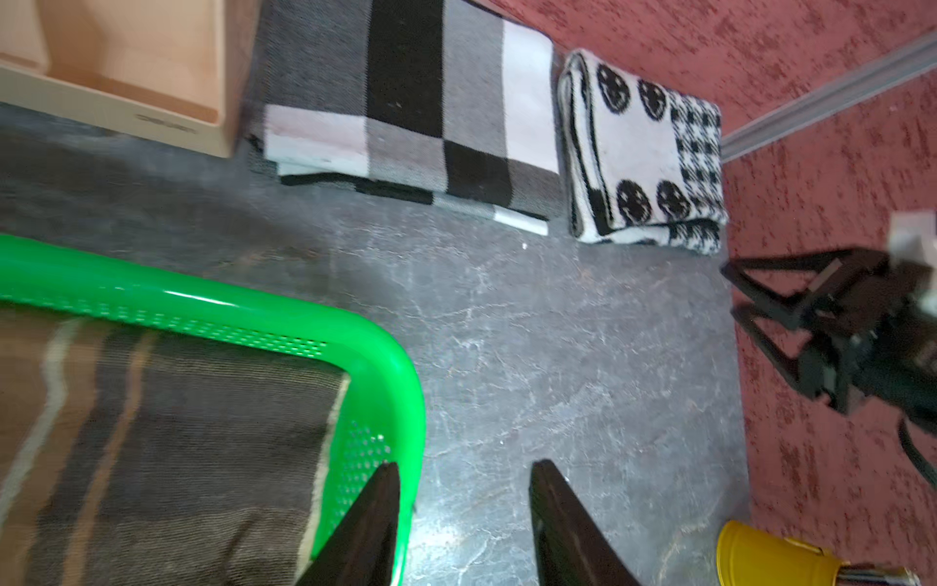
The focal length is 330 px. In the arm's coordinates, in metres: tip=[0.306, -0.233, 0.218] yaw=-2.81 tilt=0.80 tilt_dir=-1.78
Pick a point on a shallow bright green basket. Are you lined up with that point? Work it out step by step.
Shallow bright green basket: at (300, 322)
Going straight down, the gripper lands at: (359, 406)
Offset right in the image: about -0.044 m
Offset up in the image: about 0.050 m
Image right, in the arm's axes = (cos(yaw), sin(yaw)) = (cos(-2.81), sin(-2.81)) = (-0.946, -0.326)
Image up, in the arm's axes = (-sin(yaw), cos(yaw)) = (0.326, -0.946)
Move = offset right * image right + offset up * image up = -0.044 * (-0.946, -0.326) + 0.050 * (0.326, -0.946) = (0.058, -0.033) m
Goal = tip + move = (0.306, -0.233) + (0.058, -0.033) = (0.364, -0.266) m
Distance to move = sqrt(0.058^2 + (-0.033)^2) = 0.067 m
Lined up (within 0.02 m)? 0.067 >= 0.02, so no
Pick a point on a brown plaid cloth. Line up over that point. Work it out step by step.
Brown plaid cloth: at (164, 436)
Going straight down, the gripper lands at: (359, 406)
Offset right in the image: about -0.109 m
Offset up in the image: about -0.010 m
Image right, in the arm's axes = (cos(yaw), sin(yaw)) = (cos(-2.81), sin(-2.81)) = (-0.946, -0.326)
Image up, in the arm's axes = (-sin(yaw), cos(yaw)) = (0.326, -0.946)
Move = offset right * image right + offset up * image up = -0.109 * (-0.946, -0.326) + (-0.010) * (0.326, -0.946) = (0.100, 0.045) m
Goal = tip + move = (0.306, -0.233) + (0.100, 0.045) = (0.406, -0.188) m
Distance to move = sqrt(0.100^2 + 0.045^2) = 0.110 m
Lined up before moving (within 0.02 m)? 0.110 >= 0.02, so no
